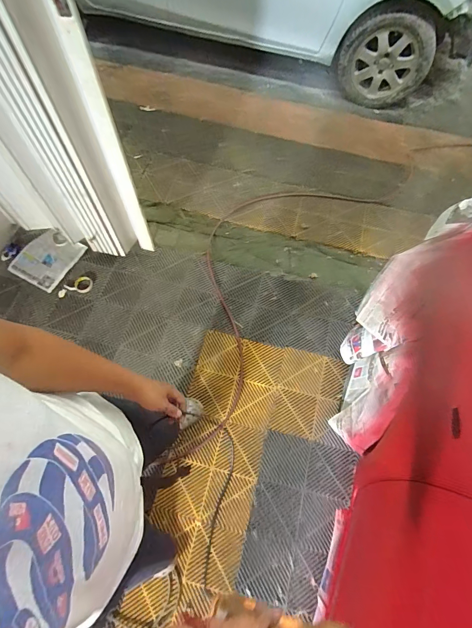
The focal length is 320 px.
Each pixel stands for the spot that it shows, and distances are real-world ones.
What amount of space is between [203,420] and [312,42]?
96.41 inches

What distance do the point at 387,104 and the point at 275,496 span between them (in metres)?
2.645

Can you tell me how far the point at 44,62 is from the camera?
80.5 centimetres

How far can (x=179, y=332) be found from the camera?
5.144 feet

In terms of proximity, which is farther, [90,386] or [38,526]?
[90,386]

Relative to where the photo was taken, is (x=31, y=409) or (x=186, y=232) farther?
(x=186, y=232)

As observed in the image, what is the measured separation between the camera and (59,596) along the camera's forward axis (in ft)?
1.026

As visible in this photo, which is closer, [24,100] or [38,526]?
[38,526]

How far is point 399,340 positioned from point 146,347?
108.6 cm

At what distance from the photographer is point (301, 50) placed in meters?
2.181

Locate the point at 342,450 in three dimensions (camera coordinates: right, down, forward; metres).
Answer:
(0.467, 0.601, 1.407)

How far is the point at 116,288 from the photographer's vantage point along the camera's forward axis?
5.368ft

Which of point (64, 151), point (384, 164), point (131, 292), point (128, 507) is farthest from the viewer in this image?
point (384, 164)

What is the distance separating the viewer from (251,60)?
228.2cm

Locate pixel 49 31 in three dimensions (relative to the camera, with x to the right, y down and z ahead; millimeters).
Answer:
(-445, -674, 761)

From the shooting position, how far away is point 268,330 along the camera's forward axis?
5.239ft

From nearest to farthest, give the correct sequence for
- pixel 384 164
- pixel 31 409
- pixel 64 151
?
pixel 31 409, pixel 64 151, pixel 384 164

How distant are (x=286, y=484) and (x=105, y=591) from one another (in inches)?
42.13

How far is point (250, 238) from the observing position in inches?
72.16

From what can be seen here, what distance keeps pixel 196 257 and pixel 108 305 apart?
0.507 m

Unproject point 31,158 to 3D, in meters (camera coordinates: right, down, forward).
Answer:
(-0.738, -0.562, 1.153)

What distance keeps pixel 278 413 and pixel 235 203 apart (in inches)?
49.24

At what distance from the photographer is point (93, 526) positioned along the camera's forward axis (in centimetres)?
36.4
